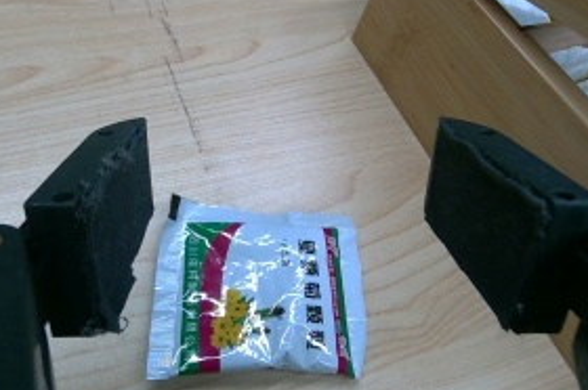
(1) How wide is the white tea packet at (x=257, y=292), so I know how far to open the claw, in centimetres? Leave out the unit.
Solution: 8.2
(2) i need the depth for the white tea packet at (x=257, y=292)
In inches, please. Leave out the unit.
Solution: 6.7
